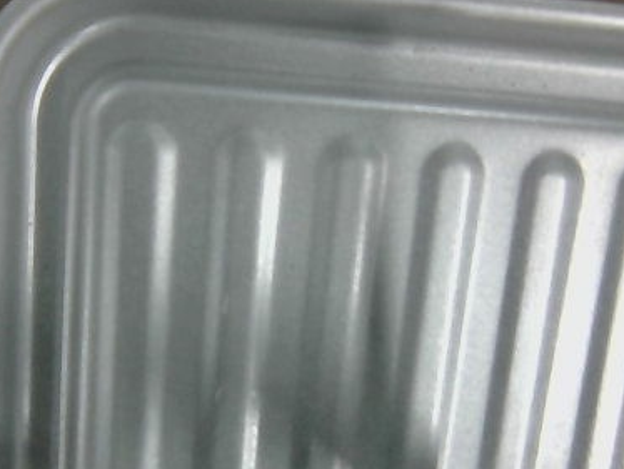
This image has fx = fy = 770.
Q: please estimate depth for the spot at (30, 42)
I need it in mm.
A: 132 millimeters
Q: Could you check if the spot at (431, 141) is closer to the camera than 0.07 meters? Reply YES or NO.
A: NO
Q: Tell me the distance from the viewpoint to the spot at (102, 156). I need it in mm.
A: 142 millimeters
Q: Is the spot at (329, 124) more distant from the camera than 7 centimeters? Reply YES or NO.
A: YES
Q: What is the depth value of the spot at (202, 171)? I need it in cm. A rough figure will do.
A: 15 centimeters
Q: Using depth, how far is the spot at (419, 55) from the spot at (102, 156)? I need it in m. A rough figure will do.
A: 0.06 meters
